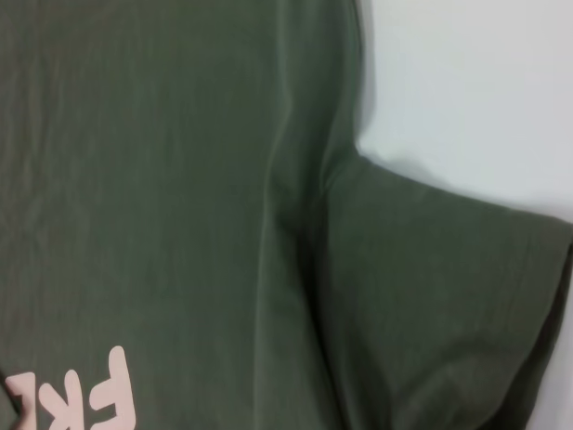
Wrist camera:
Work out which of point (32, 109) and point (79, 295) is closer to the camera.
point (79, 295)
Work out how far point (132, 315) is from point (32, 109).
18.4 centimeters
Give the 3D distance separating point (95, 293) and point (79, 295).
1.4 centimeters
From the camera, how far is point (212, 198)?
28.5 centimeters
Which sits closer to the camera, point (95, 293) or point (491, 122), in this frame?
point (491, 122)
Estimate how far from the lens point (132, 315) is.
29.8 centimeters
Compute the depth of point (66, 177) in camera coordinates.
35.7 centimeters
